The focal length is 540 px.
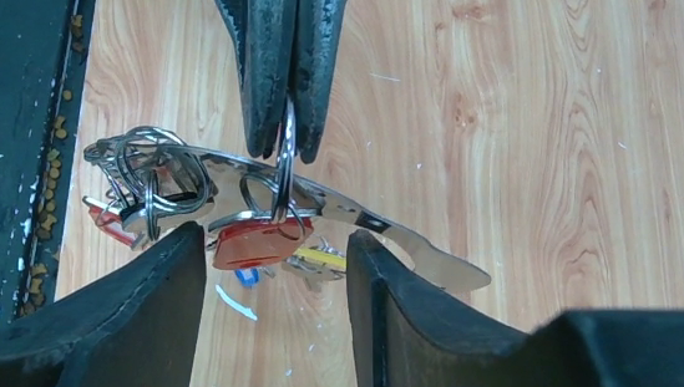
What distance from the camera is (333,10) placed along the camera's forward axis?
0.279 feet

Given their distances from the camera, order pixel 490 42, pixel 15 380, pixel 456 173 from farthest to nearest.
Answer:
pixel 490 42, pixel 456 173, pixel 15 380

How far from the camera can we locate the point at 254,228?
0.143 metres

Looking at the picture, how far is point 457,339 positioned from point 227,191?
91mm

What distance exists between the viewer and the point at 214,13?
37.7cm

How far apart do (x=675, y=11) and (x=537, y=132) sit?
0.629 ft

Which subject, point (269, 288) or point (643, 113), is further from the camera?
point (643, 113)

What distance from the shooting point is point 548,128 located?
42.7 centimetres

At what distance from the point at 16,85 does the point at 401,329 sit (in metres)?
0.347

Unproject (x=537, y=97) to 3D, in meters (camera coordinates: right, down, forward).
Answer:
(0.152, -0.076, 0.430)

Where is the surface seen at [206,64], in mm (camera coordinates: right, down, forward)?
(-96, -92, 367)

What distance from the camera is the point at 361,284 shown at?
0.387 ft

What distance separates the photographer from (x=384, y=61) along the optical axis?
0.403m

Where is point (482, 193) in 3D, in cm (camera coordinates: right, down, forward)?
(10.2, 0.0, 40.1)

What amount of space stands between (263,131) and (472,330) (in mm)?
45

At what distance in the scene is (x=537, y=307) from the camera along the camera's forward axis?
393mm

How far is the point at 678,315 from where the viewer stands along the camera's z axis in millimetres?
36

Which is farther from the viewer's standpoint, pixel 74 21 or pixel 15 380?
pixel 74 21

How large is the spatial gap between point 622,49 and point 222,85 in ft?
1.098

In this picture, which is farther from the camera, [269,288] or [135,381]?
[269,288]

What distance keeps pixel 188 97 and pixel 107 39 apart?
7.0 cm

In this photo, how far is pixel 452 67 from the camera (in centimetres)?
41.6

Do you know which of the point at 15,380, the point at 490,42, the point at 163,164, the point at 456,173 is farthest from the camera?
the point at 490,42
